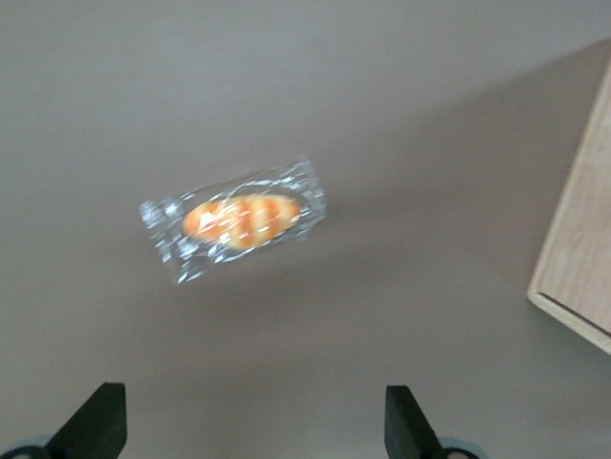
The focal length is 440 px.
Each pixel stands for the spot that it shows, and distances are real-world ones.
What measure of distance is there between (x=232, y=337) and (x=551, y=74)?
0.480 meters

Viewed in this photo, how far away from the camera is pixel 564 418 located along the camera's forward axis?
62.2 cm

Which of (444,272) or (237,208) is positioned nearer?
(237,208)

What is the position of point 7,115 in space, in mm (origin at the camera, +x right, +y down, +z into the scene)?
(-312, -119, 444)

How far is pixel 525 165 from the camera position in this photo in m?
0.533

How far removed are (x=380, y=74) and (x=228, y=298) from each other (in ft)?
1.010

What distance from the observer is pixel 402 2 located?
0.472 meters

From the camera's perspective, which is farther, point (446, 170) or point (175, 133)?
point (446, 170)

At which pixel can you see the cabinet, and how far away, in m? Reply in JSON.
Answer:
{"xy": [601, 256], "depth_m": 0.478}

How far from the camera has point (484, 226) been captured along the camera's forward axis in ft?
1.784

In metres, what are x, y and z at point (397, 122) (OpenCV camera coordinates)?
(0.103, -0.121, 0.502)

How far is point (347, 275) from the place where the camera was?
0.533 m

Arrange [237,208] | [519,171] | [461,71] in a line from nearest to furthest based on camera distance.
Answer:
[237,208]
[461,71]
[519,171]

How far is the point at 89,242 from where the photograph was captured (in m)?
0.484

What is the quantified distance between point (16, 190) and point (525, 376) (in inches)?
26.14

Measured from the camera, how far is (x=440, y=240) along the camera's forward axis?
541 mm

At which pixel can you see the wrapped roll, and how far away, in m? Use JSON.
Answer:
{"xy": [237, 220], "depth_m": 0.466}

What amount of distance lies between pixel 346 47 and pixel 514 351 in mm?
437

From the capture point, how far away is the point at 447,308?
56.1 centimetres
